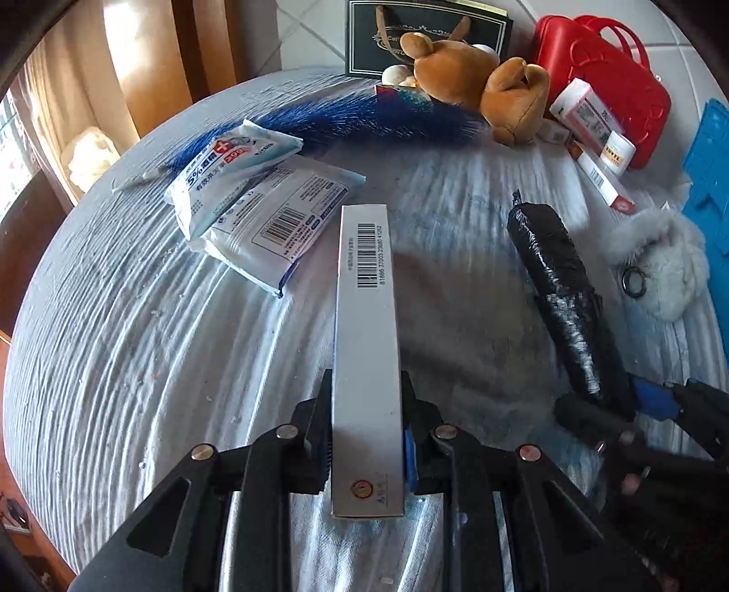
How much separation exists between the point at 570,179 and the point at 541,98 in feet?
0.328

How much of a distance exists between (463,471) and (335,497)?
0.040 metres

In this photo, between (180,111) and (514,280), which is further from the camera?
(180,111)

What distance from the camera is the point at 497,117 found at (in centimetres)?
23.5

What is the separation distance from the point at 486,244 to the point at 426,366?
0.101 metres

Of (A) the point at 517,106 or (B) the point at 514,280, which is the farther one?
(A) the point at 517,106

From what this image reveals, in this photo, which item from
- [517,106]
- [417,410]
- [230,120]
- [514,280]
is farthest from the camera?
[230,120]

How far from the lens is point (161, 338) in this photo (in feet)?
0.463

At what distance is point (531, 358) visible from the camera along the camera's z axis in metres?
0.136

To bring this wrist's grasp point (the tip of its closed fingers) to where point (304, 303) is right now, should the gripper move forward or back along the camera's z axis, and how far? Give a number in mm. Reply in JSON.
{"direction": "forward", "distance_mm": 23}

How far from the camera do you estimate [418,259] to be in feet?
0.553

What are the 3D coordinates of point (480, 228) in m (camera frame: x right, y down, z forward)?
(0.086, -0.056, 0.184)

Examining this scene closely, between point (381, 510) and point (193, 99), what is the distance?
0.809 metres

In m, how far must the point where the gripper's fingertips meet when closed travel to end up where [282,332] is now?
0.049

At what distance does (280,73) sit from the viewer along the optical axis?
1.436 feet

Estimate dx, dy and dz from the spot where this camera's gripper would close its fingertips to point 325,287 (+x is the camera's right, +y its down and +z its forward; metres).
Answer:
(-0.021, -0.045, 0.028)

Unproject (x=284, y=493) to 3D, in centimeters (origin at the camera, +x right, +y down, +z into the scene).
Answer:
(-2.0, 4.8, 5.7)

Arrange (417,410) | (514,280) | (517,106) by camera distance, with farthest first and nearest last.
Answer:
(517,106), (514,280), (417,410)

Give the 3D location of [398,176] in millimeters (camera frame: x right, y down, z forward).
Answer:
(30, -106, 212)

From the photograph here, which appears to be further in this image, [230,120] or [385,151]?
[230,120]

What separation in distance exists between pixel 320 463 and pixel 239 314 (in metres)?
0.106

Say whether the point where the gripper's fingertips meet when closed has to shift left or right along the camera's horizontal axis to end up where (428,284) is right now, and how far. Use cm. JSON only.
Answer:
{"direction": "right", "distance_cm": 3.8}

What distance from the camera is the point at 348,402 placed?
0.293 feet

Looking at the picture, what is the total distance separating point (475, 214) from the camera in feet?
0.627

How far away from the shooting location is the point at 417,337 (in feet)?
0.460

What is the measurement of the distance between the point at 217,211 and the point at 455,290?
16.3 centimetres

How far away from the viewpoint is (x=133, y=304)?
0.502 ft
